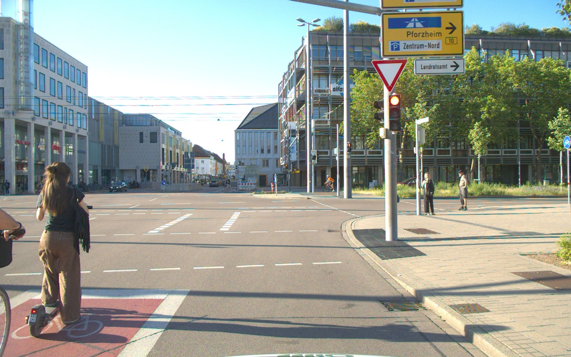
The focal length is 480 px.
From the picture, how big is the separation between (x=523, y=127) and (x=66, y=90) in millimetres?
70247

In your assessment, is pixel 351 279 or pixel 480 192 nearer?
pixel 351 279

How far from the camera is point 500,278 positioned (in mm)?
6886

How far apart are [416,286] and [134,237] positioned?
24.8 ft

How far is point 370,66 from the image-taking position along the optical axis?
11275 mm

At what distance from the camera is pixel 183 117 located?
119ft

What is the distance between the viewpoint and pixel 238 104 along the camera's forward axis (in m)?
37.1

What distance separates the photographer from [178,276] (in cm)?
723

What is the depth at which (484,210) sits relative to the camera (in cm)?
1990

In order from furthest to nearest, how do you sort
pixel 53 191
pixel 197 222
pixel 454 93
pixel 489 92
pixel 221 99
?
pixel 454 93 > pixel 489 92 > pixel 221 99 > pixel 197 222 > pixel 53 191

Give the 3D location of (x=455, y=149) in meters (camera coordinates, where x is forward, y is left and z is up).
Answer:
(69.41, -23.91, 3.63)

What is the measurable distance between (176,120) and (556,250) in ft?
103

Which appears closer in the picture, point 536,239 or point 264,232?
point 536,239

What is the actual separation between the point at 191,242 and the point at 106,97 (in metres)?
25.0

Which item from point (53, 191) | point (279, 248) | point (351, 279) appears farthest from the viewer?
point (279, 248)

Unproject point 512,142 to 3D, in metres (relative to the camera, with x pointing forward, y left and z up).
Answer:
(70.46, -32.63, 4.55)

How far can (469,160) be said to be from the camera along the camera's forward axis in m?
68.4

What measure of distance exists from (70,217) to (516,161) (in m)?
73.3

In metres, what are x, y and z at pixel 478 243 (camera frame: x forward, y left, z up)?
(10.13, -3.97, -1.36)

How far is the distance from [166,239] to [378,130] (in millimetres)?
58848

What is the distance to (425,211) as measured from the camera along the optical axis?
1869 cm

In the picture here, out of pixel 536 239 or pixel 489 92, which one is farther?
pixel 489 92

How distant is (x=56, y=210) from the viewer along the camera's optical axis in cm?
478
